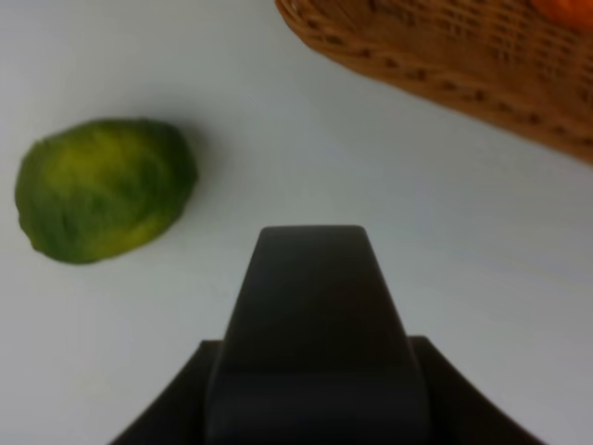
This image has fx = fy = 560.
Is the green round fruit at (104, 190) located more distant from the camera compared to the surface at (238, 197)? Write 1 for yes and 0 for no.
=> 0
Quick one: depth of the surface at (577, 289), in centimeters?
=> Around 30.7 cm.
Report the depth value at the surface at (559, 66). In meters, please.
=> That's 0.270 m.
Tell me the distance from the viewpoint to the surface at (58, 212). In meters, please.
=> The camera is 0.237 m from the surface at (58, 212).
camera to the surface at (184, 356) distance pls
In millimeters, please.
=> The depth is 307 mm.
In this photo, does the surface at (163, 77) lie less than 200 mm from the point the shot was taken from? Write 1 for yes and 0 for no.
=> 0
